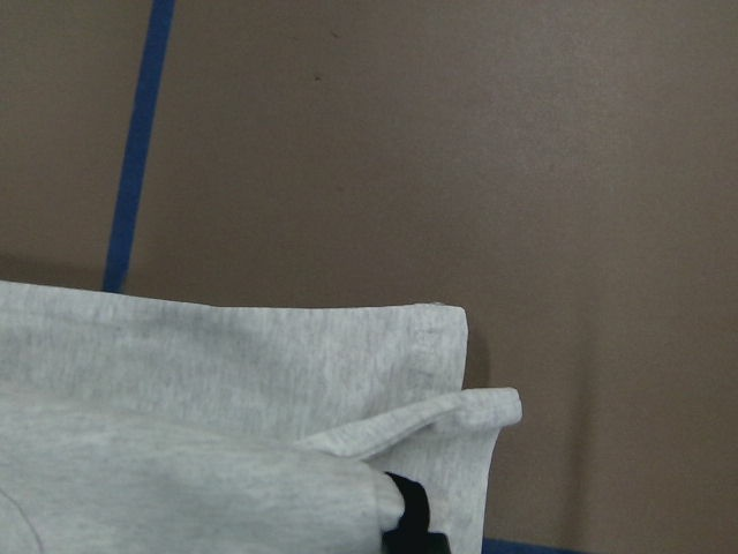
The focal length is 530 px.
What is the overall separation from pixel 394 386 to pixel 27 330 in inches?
5.85

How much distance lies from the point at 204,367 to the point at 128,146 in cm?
10.3

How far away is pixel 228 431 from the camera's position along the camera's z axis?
0.678 ft

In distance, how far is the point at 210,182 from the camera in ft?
0.753

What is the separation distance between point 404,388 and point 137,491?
0.101 metres

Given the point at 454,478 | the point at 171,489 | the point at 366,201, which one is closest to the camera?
the point at 171,489

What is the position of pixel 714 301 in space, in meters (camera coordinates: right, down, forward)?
(0.143, 0.011, 0.221)

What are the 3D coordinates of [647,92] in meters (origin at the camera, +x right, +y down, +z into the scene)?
(0.120, -0.079, 0.231)

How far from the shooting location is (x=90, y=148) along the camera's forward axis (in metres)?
0.232

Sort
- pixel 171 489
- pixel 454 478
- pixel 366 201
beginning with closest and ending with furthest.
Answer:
pixel 171 489
pixel 454 478
pixel 366 201

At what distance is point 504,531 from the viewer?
21.1cm

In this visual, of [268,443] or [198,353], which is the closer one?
[268,443]

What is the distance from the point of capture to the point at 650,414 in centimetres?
21.6

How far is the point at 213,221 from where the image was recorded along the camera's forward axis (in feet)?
0.746

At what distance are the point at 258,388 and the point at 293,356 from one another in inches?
0.73

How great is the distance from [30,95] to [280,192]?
0.396 ft

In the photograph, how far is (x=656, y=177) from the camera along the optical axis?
0.227 metres

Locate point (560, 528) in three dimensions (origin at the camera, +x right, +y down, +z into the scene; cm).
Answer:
(7.6, 10.0, 21.1)

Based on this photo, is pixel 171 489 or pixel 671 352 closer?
pixel 171 489

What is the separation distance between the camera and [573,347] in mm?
219

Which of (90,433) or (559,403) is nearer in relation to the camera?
(90,433)

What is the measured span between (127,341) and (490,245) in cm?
15.3

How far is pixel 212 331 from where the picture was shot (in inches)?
8.26
